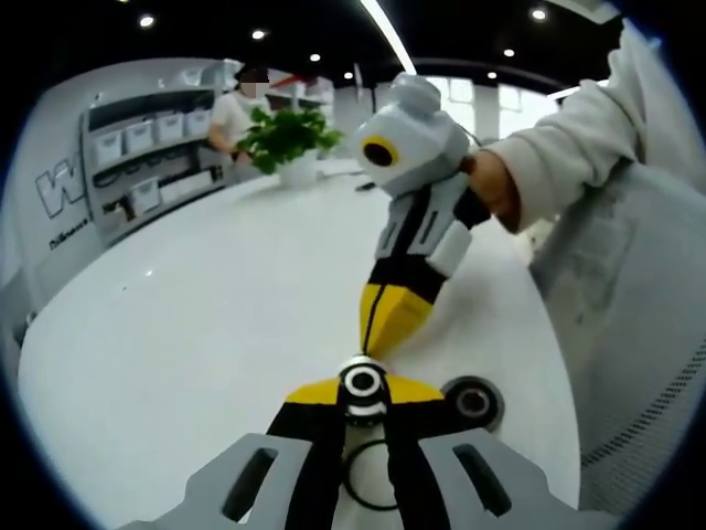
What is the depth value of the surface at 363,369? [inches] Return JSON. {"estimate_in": 5.0}
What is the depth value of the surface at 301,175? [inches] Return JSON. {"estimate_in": 28.4}
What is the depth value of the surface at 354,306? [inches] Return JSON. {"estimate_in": 8.2}
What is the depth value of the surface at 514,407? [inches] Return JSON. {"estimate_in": 4.2}
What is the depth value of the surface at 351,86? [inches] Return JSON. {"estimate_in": 154.1}
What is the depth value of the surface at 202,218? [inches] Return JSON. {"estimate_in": 22.9}
